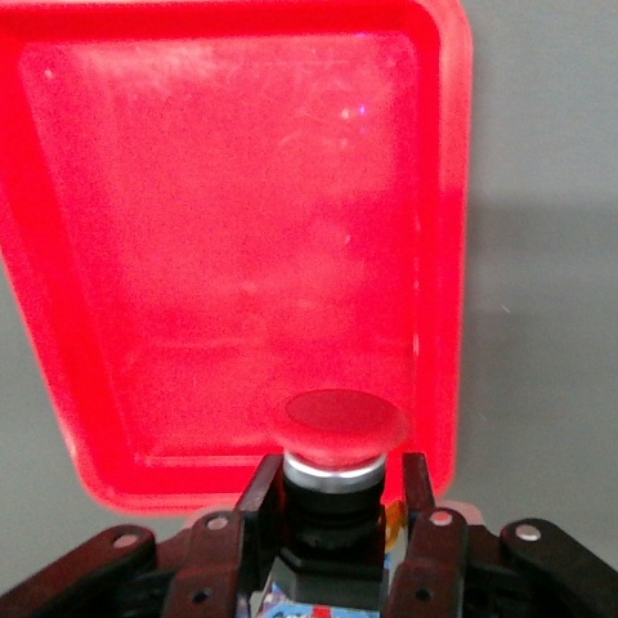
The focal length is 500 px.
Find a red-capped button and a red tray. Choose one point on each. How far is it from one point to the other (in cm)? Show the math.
Red-capped button: at (344, 426), depth ≈ 13.2 cm
Red tray: at (219, 232), depth ≈ 31.0 cm
Gap across the image ≈ 12.0 cm
Depth gap = 31.0 - 13.2 = 17.8 cm
Distance = sqrt(gap across the image^2 + depth gap^2) = sqrt(12.0^2 + 17.8^2) = 21.5 cm
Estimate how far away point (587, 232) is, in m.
0.31
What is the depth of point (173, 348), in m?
0.34
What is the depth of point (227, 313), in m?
0.33
